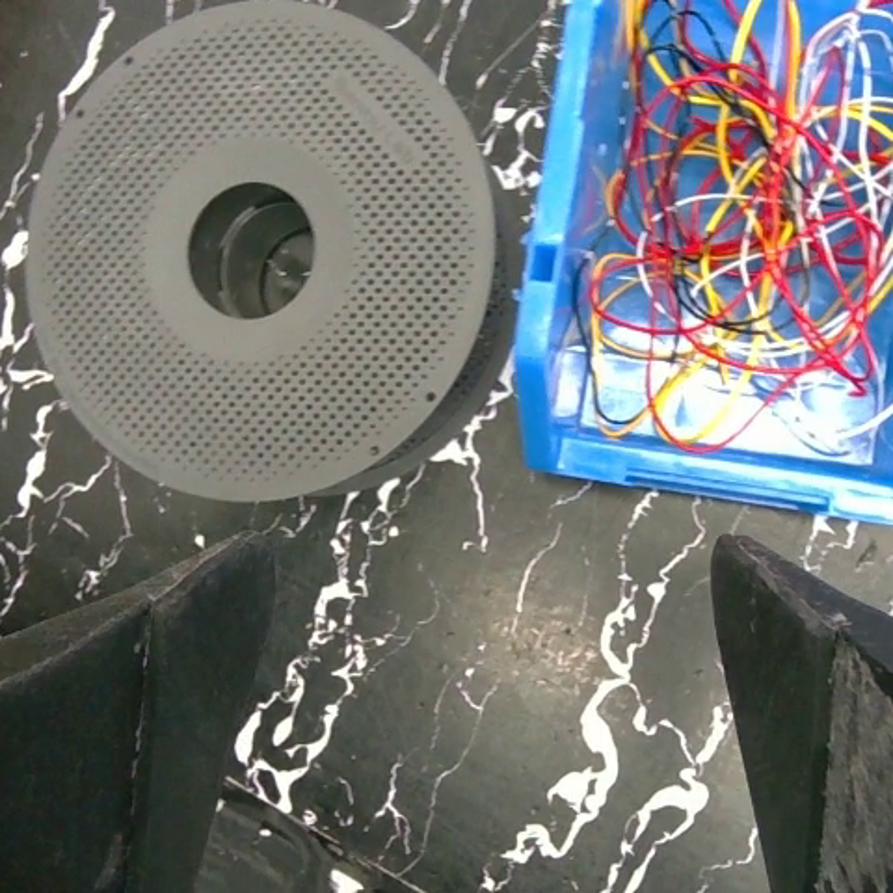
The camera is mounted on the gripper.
### Turn this photo upside down. Is the grey spool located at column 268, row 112 then to the left or right of the gripper? Answer in JSON.
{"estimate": "right"}

### If the robot's leftward approach in the camera view was meant to end in line with the grey spool, which error did it make, stopped short or overshot? Answer in JSON.
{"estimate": "stopped short"}

